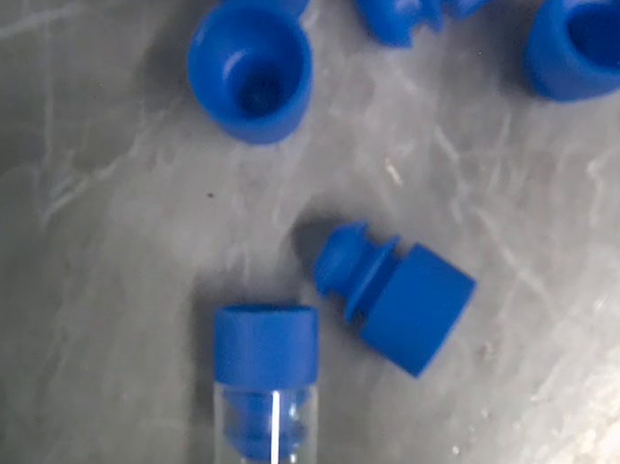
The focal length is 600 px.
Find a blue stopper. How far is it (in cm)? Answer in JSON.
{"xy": [407, 298], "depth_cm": 7.9}
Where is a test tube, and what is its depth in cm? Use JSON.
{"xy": [264, 335], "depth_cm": 8.5}
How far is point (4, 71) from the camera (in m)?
0.096
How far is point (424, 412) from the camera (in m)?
0.092
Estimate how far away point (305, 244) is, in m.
0.093
